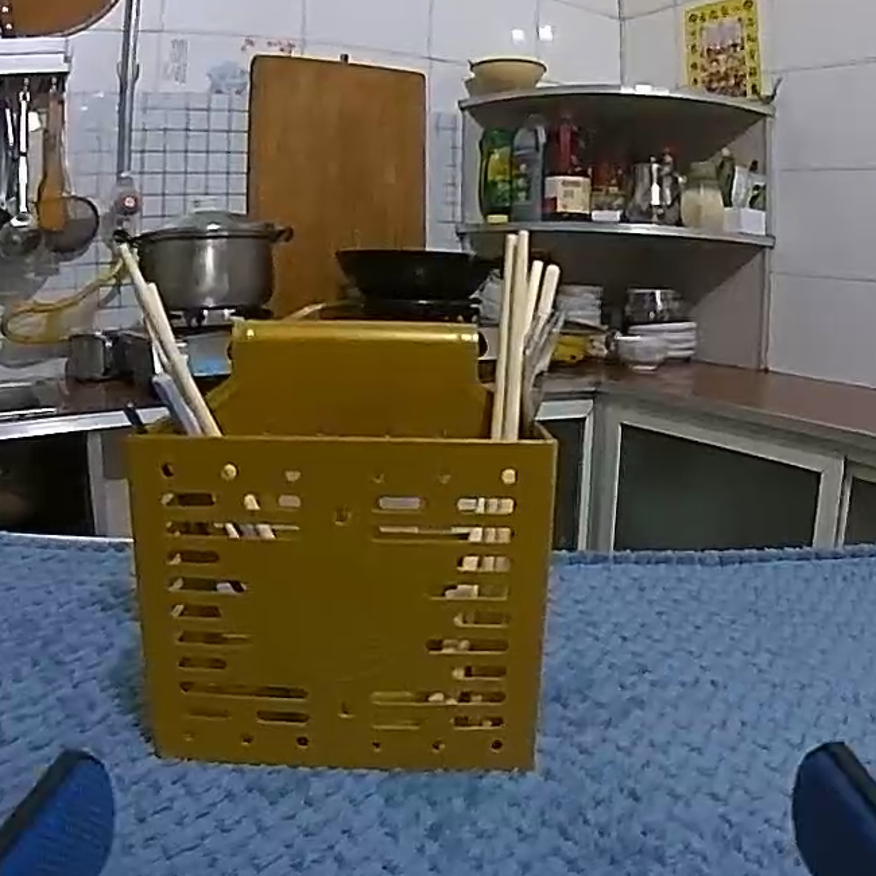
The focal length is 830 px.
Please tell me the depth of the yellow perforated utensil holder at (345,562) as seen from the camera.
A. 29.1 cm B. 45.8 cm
A
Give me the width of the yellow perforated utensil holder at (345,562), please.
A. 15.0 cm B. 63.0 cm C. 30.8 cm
A
